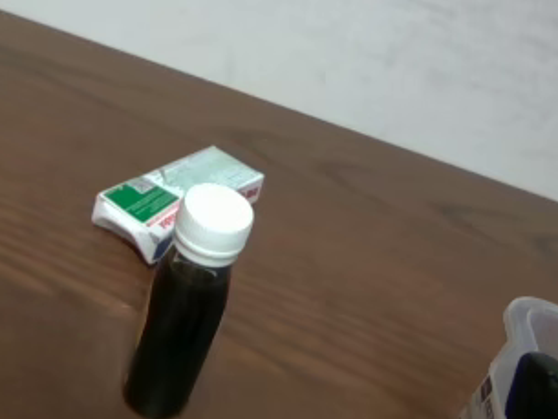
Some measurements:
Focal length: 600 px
| nearer item, pixel (282, 24) vs pixel (138, 359) | Pixel (138, 359). |
| measured depth of pixel (180, 412) | 286 mm. |
| pixel (507, 361) camera distance | 255 mm. |
| Euclidean distance pixel (507, 361) to pixel (138, 359) | 156 mm. |
| pixel (355, 44) distance to camera | 580 mm. |
| viewer distance to pixel (352, 154) | 582 mm. |
